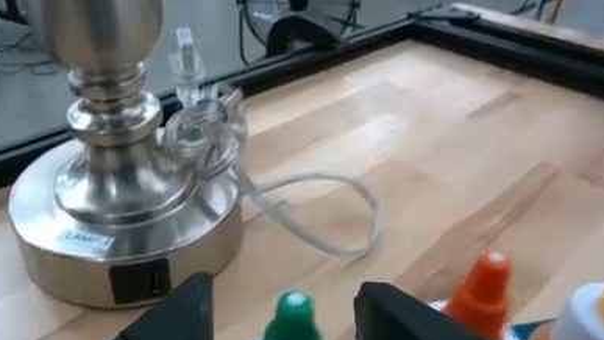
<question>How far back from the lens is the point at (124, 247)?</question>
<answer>233mm.</answer>
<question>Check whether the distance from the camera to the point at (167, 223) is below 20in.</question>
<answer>Yes.</answer>
